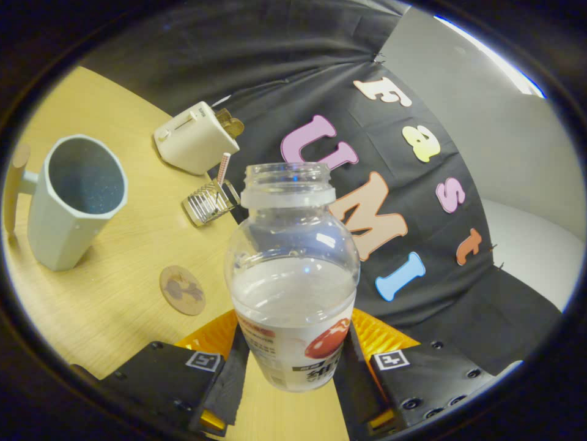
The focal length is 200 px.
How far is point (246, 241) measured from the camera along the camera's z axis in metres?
0.088

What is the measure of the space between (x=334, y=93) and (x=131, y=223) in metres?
1.203

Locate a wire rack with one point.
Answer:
(210, 201)

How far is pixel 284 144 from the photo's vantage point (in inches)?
35.11

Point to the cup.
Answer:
[73, 202]

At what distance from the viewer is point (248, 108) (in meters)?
0.904

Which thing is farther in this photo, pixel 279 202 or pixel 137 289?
pixel 137 289

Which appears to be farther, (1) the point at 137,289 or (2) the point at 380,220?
(2) the point at 380,220

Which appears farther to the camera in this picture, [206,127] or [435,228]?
[435,228]

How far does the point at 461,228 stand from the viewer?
0.925m

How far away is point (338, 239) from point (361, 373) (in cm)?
7.4

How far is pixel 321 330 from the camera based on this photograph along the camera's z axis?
79mm

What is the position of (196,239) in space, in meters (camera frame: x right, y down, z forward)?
(-0.196, 0.043, 0.372)

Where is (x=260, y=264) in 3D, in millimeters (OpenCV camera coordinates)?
(-14, 21, 81)

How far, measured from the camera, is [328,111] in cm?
91.5

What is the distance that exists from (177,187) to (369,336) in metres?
0.488

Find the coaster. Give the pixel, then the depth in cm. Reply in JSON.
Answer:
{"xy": [181, 290], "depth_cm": 24.4}

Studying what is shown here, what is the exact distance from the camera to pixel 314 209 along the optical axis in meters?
0.084

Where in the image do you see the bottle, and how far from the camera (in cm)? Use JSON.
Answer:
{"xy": [293, 287], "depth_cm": 7.8}

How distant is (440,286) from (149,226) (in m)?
1.289

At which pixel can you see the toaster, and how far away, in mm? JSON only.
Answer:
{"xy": [197, 138], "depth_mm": 392}

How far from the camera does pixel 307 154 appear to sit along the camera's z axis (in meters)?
0.892
